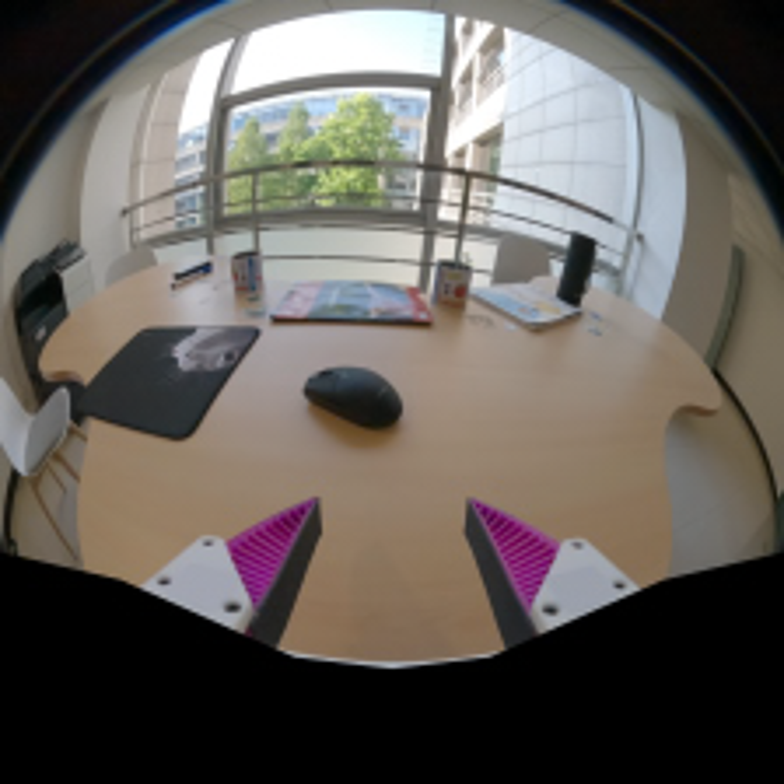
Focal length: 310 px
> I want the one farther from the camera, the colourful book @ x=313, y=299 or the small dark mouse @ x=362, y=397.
The colourful book lies farther out.
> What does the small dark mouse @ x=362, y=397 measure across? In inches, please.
Roughly 2.1 inches.
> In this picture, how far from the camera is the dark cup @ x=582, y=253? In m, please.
0.650 metres or so.
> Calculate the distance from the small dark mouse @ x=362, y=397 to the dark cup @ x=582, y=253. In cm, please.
That's roughly 75.0 centimetres.
